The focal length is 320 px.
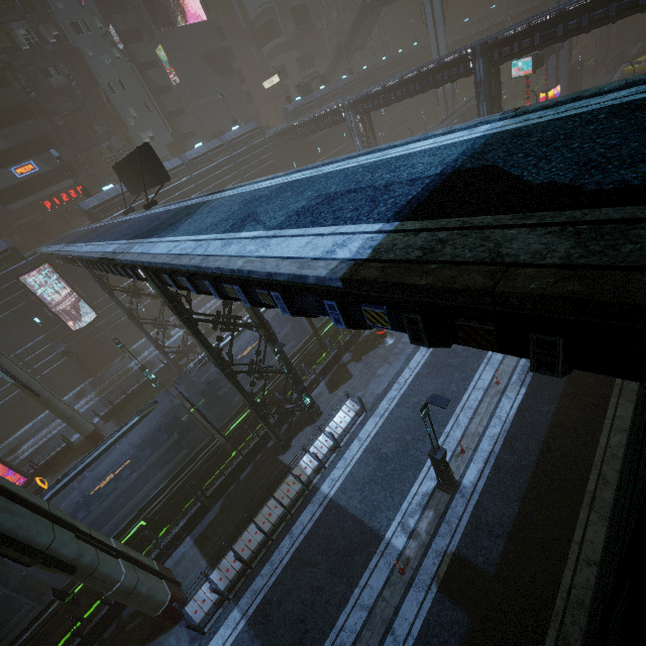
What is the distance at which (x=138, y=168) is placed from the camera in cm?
1941

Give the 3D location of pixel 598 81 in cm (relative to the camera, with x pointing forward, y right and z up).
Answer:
(4775, 4066, 3574)

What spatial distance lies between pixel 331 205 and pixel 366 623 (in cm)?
1281

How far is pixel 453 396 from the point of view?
15711 mm

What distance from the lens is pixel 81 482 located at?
70.2ft

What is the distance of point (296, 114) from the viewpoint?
4588cm

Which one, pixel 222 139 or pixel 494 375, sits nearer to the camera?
pixel 494 375

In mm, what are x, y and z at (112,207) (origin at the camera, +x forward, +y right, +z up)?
(32625, -21257, 11674)

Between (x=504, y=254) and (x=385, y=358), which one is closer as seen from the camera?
(x=504, y=254)

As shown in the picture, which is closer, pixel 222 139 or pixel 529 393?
pixel 529 393

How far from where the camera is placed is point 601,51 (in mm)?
53906

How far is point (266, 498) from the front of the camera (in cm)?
1522

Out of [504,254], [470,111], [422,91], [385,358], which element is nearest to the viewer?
[504,254]

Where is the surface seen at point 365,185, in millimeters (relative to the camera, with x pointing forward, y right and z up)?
(5250, 697, 2239)

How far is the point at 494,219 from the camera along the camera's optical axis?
2.83 m

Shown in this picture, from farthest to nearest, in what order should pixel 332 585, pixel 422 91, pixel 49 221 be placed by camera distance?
pixel 49 221, pixel 422 91, pixel 332 585

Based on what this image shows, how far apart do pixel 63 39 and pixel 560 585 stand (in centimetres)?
6093

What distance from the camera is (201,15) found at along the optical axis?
46.4m

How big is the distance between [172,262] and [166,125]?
53.1 metres

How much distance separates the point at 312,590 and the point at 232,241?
12.7 metres

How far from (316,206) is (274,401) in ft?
52.6

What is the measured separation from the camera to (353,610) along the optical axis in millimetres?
10812

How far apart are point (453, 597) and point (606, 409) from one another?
9.12 meters
